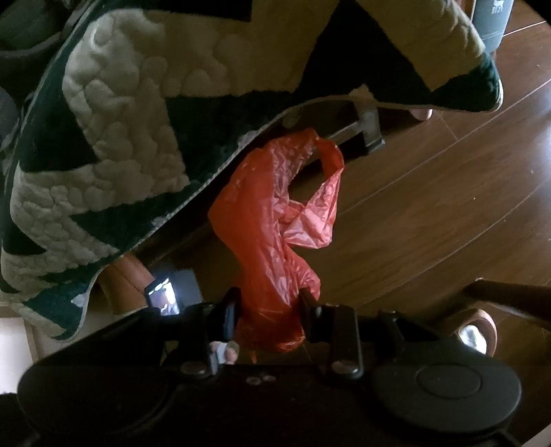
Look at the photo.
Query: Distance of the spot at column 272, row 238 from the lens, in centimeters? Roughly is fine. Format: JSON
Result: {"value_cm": 13}
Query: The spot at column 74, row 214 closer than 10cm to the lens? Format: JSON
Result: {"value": false}
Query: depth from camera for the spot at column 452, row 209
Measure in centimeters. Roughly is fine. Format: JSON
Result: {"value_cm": 31}
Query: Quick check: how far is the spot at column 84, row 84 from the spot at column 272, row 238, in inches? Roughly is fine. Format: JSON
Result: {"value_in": 6}
